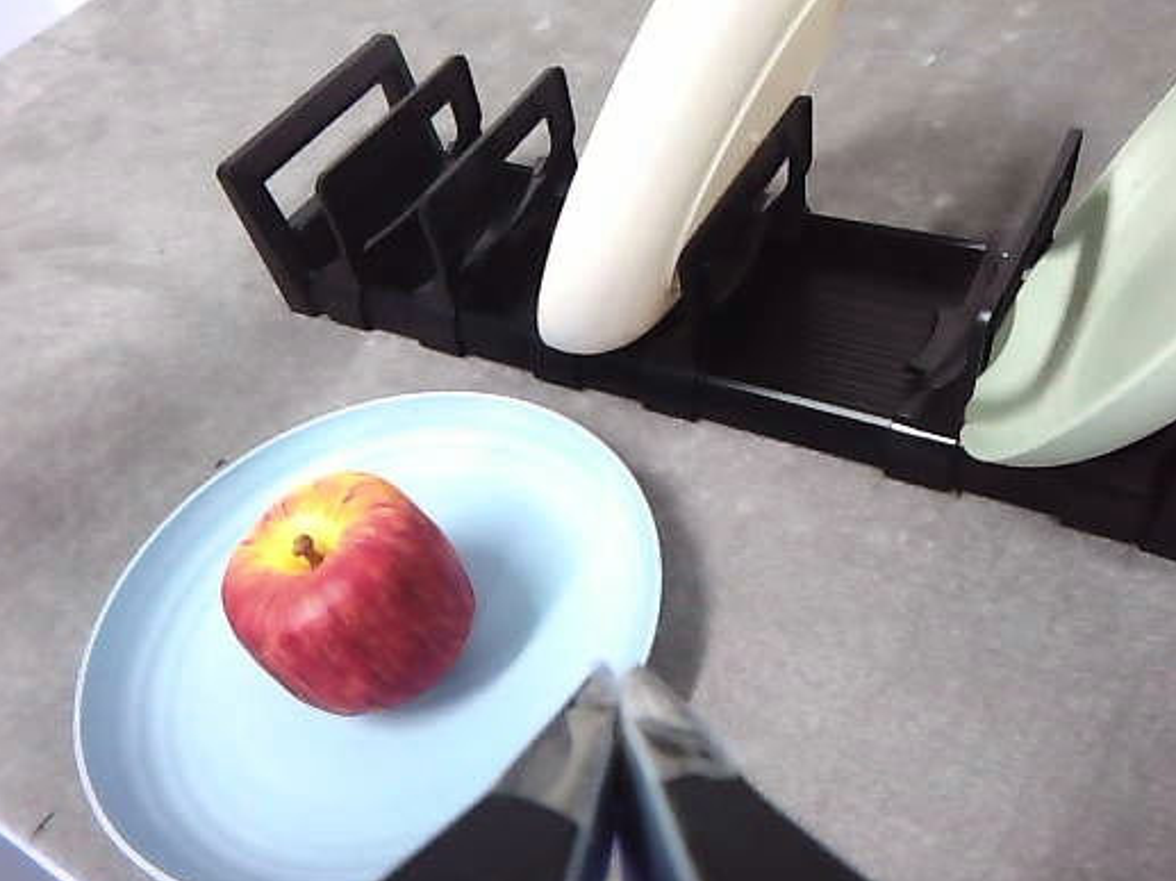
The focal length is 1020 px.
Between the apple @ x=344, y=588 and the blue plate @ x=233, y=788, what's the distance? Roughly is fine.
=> Around 9cm.
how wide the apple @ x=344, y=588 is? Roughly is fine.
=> 7cm or so.
